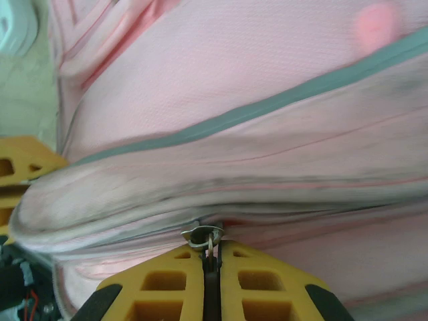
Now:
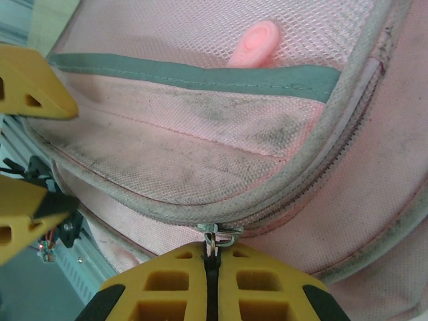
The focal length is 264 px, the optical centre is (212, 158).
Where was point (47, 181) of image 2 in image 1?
[21, 264]
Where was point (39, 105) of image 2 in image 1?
moved
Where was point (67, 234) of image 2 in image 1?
[49, 317]
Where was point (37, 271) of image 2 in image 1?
out of view
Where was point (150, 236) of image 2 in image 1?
hidden
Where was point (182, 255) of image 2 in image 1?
on the gripper
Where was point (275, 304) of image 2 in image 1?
on the gripper
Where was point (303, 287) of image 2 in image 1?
on the gripper
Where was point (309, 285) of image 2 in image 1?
on the gripper
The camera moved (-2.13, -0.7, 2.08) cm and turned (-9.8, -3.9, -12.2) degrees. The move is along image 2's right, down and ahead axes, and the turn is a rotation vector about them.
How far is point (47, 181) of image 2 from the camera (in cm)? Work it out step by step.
Match in image 1: (21, 264)
Lens distortion: small
Corrected for the turn = (21, 264) rotated by (9.8, 3.9, 12.2) degrees = (42, 175)
Parallax in y = 175 − 181 = -6 px, too small to triangulate
Depth by eye ≈ 41.7 cm
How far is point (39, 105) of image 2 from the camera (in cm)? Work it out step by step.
Match in image 1: it moved, so can't triangulate
Depth by eye ≈ 11.1 cm
